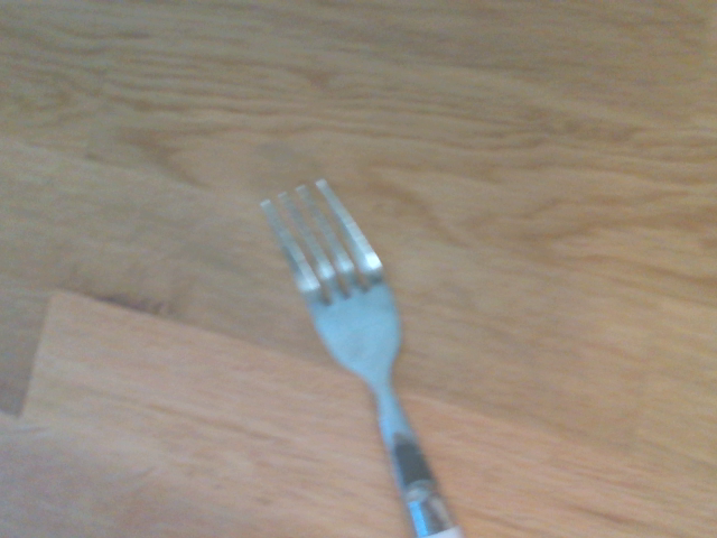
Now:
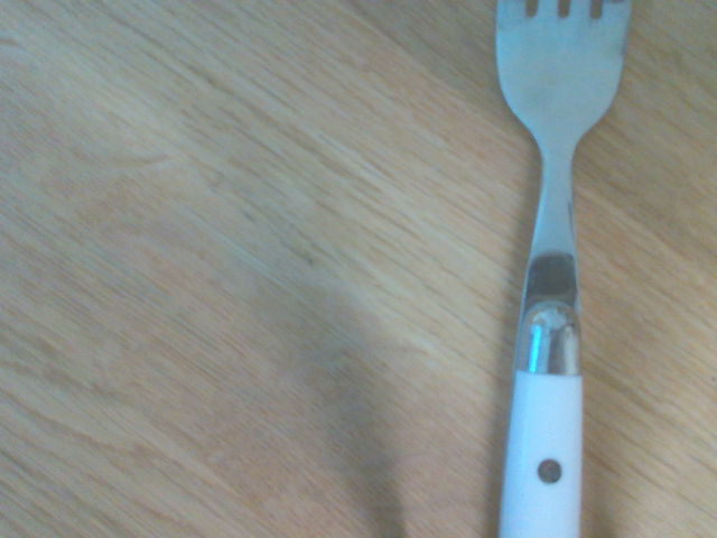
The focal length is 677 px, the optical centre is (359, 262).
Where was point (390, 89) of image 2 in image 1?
[270, 375]
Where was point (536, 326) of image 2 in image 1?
[413, 502]
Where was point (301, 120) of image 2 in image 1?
[225, 414]
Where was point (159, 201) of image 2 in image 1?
[161, 496]
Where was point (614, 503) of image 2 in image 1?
out of view
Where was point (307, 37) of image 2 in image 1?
[210, 362]
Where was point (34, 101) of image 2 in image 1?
[67, 461]
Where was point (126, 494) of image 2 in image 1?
out of view
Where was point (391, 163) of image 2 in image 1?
[289, 421]
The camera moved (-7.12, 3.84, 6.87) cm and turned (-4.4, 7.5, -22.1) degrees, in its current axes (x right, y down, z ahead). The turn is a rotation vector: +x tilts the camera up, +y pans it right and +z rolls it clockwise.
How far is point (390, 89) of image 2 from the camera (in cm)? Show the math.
Match in image 1: (270, 375)
Lens distortion: small
Without the rotation = (270, 375) rotated by (4.4, -7.5, 22.1) degrees = (154, 266)
Shift in x = 154 - 390 = -236 px
Pixels from centre = 154 - 359 = -205 px
Depth = (focal length * move right - pixels from centre * move ahead) / shift = (677 * (-7.12) - (-205) * 6.87) / (-236) = (-4820.24 - (-1408.35)) / (-236) = -3411.89 / (-236) = 14.5 cm
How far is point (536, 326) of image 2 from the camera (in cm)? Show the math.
Match in image 1: (413, 502)
Lens distortion: small
Without the rotation = (413, 502) rotated by (4.4, -7.5, 22.1) degrees = (243, 433)
Shift in x = 243 - 536 = -293 px
Pixels from centre = 243 - 359 = -116 px
Depth = (focal length * move right - pixels from centre * move ahead) / shift = (677 * (-7.12) - (-116) * 6.87) / (-293) = (-4820.24 - (-796.92)) / (-293) = -4023.32 / (-293) = 13.7 cm
